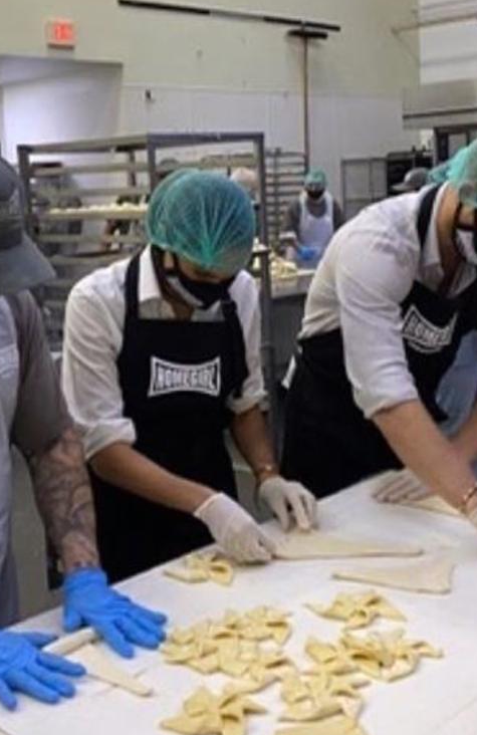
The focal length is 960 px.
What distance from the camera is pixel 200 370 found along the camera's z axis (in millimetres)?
1610

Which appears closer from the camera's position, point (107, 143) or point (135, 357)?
point (135, 357)

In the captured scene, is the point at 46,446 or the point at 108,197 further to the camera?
the point at 108,197

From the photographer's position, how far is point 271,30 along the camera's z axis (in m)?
7.35

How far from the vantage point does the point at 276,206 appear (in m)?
7.24

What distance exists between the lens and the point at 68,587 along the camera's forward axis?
1.29 meters

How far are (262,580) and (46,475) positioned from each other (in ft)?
1.18

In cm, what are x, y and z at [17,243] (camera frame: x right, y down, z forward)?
(-26, -15, 113)

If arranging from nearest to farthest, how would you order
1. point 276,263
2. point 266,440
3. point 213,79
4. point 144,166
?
point 266,440 → point 144,166 → point 276,263 → point 213,79

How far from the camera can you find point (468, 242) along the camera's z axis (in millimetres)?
1597

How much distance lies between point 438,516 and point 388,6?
7.50 metres

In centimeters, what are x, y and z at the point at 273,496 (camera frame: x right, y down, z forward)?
(6, 21, 159)

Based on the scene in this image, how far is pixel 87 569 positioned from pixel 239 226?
564mm

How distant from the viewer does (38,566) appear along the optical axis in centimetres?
308

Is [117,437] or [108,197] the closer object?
[117,437]

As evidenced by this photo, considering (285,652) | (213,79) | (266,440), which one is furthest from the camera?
(213,79)

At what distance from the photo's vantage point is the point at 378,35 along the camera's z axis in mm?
8181

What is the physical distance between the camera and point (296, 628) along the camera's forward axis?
4.00 feet

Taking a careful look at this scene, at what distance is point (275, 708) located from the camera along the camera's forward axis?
40.7 inches

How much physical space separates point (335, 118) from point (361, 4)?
1.02 metres

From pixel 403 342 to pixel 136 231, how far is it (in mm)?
3024

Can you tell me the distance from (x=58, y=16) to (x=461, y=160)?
5084 millimetres

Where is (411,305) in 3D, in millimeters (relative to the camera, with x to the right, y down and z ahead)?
(304, -109, 1679)
